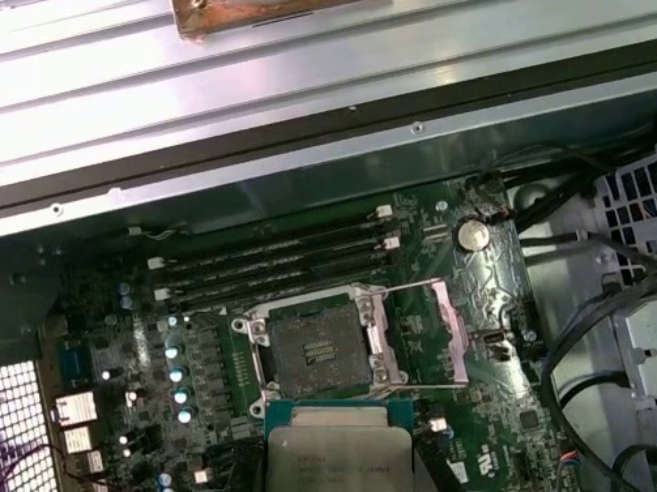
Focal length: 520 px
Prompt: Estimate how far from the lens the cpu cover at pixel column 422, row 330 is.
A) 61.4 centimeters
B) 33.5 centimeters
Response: B) 33.5 centimeters

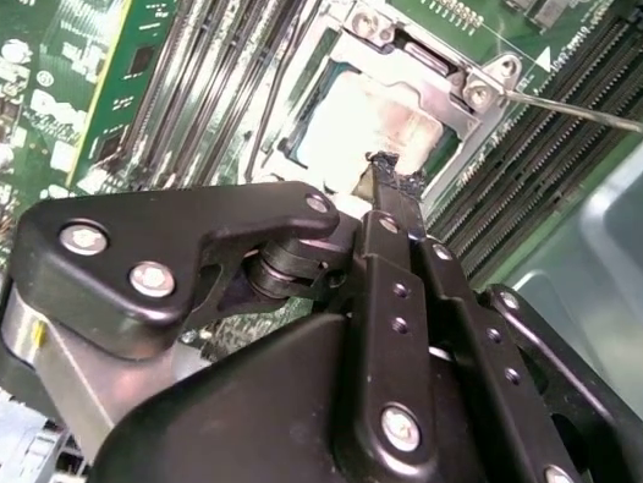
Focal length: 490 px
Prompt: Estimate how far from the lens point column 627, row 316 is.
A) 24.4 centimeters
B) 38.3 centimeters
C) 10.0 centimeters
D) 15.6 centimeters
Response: D) 15.6 centimeters

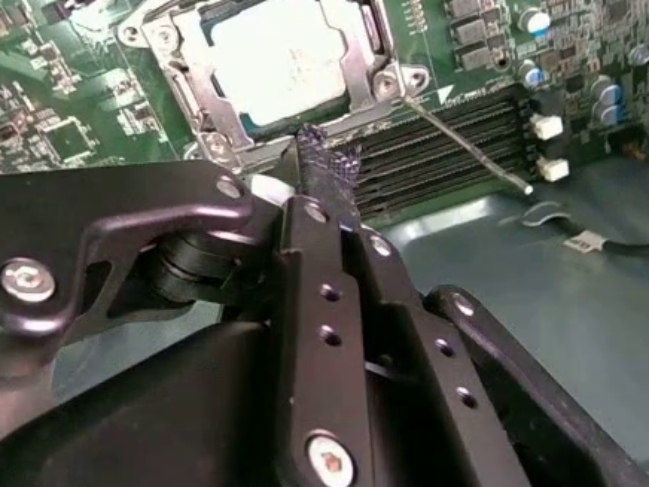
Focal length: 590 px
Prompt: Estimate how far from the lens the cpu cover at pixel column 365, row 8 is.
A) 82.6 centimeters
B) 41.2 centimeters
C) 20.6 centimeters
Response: C) 20.6 centimeters

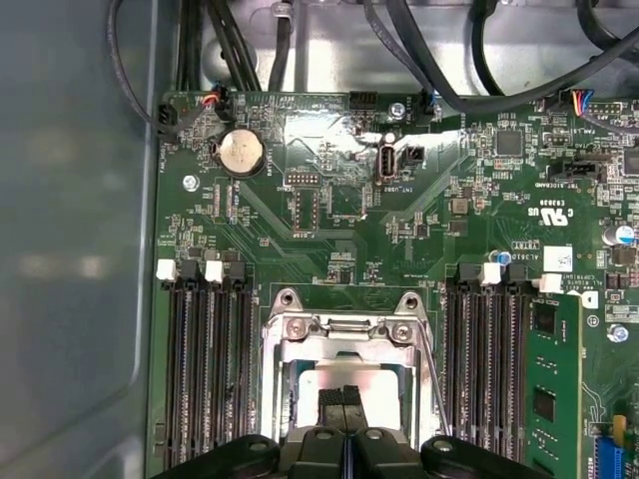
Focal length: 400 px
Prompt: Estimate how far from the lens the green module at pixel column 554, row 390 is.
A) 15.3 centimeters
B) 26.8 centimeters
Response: A) 15.3 centimeters

